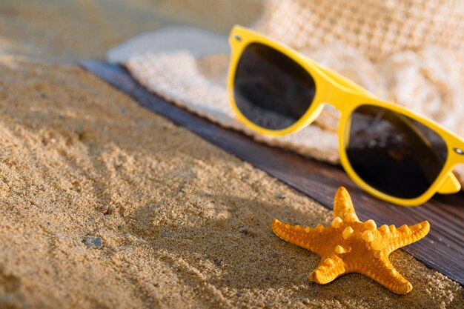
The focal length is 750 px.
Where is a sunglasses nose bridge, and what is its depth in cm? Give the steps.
Pixel: (340, 98)
Edges: (327, 94), (353, 103)
Apparent span = sqrt((353 - 327)^2 + (103 - 94)^2) = 28 px
True span: about 1.6 cm
Depth = focal length * true span / apparent span = 750 * 1.6 / 28 = 42.9 cm
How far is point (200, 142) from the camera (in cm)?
44.3
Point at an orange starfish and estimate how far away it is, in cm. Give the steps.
Pixel: (353, 244)
Edges: (273, 230), (424, 236)
Apparent span = sqrt((424 - 273)^2 + (236 - 230)^2) = 151 px
True span: about 6.8 cm
Depth = focal length * true span / apparent span = 750 * 6.8 / 151 = 33.8 cm
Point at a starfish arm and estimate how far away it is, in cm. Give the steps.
Pixel: (385, 276)
Edges: (358, 265), (411, 289)
Apparent span = sqrt((411 - 358)^2 + (289 - 265)^2) = 58 px
True span: about 2.6 cm
Depth = focal length * true span / apparent span = 750 * 2.6 / 58 = 33.6 cm
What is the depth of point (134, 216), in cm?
36.0
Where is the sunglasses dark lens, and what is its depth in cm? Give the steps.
Pixel: (394, 152)
Edges: (350, 124), (436, 178)
Apparent span = sqrt((436 - 350)^2 + (178 - 124)^2) = 102 px
True span: about 5.7 cm
Depth = focal length * true span / apparent span = 750 * 5.7 / 102 = 41.9 cm
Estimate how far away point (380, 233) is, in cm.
34.2
